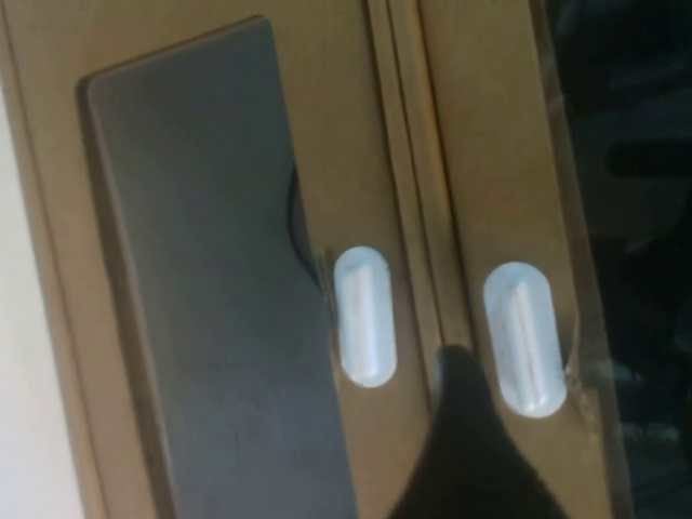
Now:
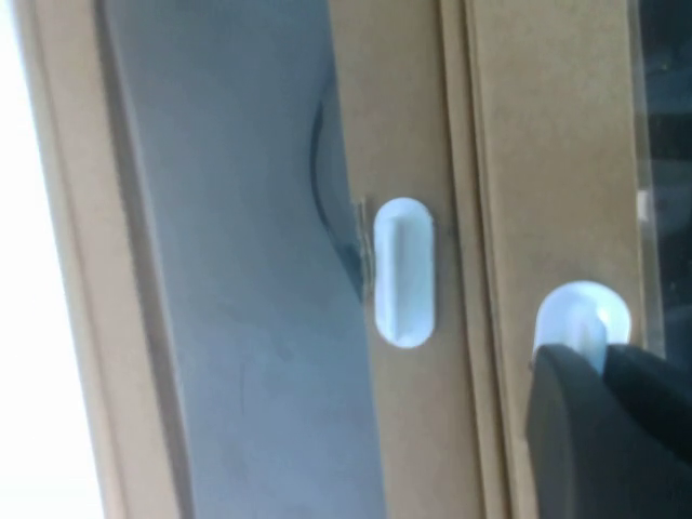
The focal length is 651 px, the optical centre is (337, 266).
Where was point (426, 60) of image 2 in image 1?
[365, 122]
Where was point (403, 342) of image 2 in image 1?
[368, 381]
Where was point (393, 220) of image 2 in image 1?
[350, 267]
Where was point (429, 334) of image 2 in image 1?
[393, 372]
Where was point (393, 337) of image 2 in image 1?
[358, 377]
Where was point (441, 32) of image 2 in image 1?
[376, 97]
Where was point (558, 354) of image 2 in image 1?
on the gripper
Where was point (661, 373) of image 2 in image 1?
on the gripper
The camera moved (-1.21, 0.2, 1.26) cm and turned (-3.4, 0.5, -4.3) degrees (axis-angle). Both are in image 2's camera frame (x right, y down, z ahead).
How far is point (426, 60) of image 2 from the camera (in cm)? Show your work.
Same point in image 1: (365, 122)
Lens distortion: small
Without the rotation = (365, 122) rotated by (3.4, -0.5, 4.3) degrees = (372, 83)
Disparity in x = 372 − 426 = -54 px
Pixels from centre = 372 − 337 = 35 px
Depth = (focal length × move right − pixels from centre × move ahead) ÷ disparity = (651 × (-1.21) − 35 × 1.26) ÷ (-54) = (-787.71 − 44.1) ÷ (-54) = -831.81 ÷ (-54) = 15.4 cm
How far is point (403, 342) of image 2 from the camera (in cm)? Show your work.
Same point in image 1: (368, 381)
Lens distortion: small
Without the rotation = (368, 381) rotated by (3.4, -0.5, 4.3) degrees = (355, 343)
Disparity in x = 355 − 403 = -48 px
Pixels from centre = 355 − 337 = 18 px
Depth = (focal length × move right − pixels from centre × move ahead) ÷ disparity = (651 × (-1.21) − 18 × 1.26) ÷ (-48) = (-787.71 − 22.68) ÷ (-48) = -810.39 ÷ (-48) = 16.9 cm
